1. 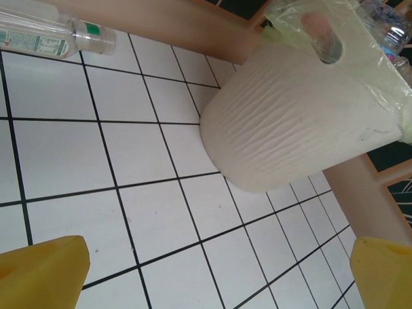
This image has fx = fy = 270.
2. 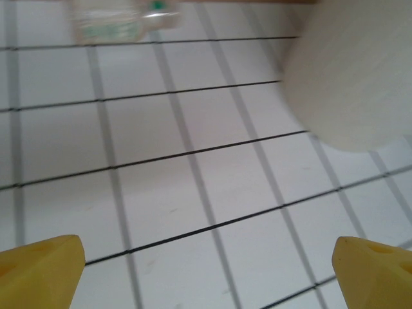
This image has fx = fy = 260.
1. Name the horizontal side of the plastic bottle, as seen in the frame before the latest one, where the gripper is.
right
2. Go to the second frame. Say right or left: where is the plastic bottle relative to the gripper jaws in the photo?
left
